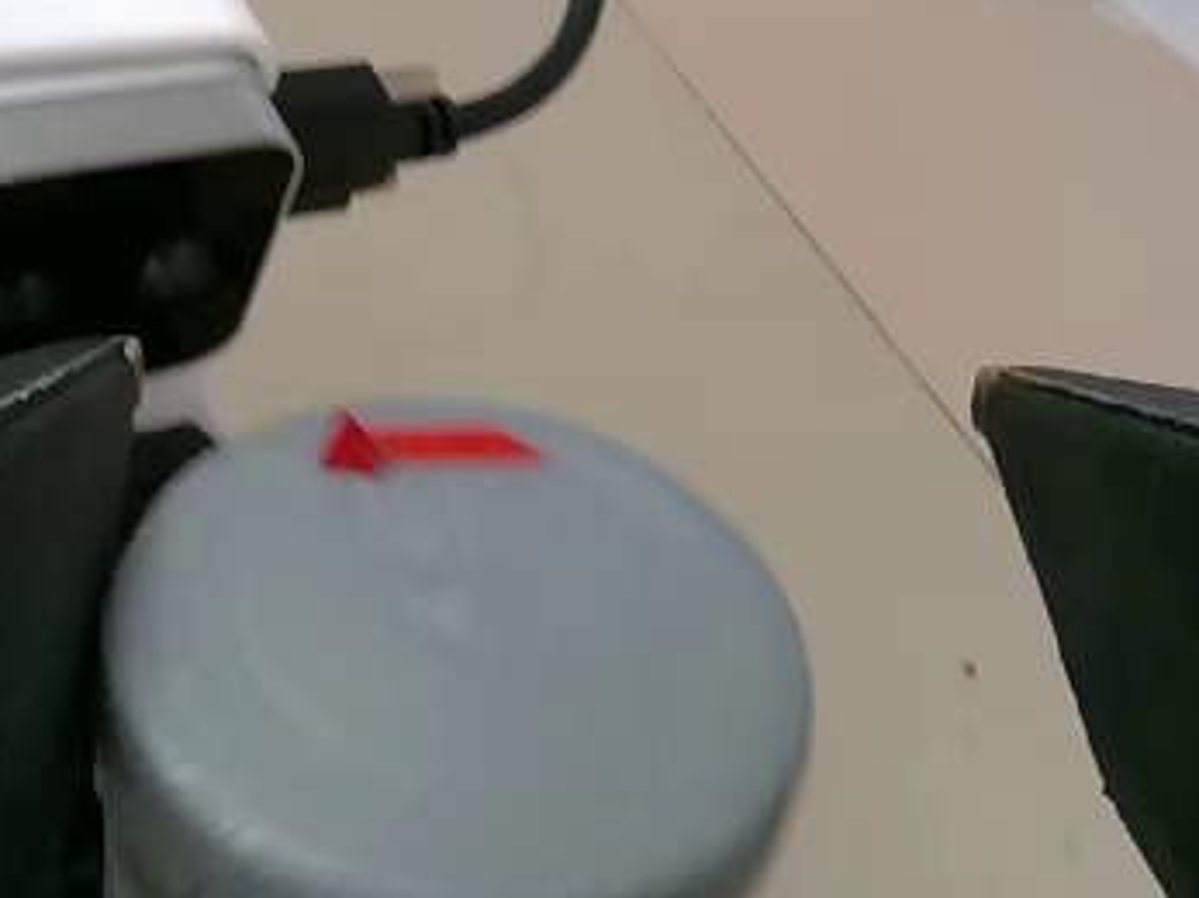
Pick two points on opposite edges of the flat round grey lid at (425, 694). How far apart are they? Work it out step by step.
True span ≈ 4.3 cm
Edges: (104, 618), (796, 783)
Span in the image = sqrt((796 - 104)^2 + (783 - 618)^2) = 711 px
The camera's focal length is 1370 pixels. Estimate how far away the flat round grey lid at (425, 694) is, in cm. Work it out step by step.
Distance from the camera = focal length * true span / span in the image = 1370 * 4.3 / 711 = 8.3 cm
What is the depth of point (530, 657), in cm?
8.3
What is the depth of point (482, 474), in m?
0.096
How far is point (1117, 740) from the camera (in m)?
0.084
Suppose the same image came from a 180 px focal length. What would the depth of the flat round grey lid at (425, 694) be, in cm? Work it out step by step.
Distance from the camera = focal length * true span / span in the image = 180 * 4.3 / 711 = 1.1 cm
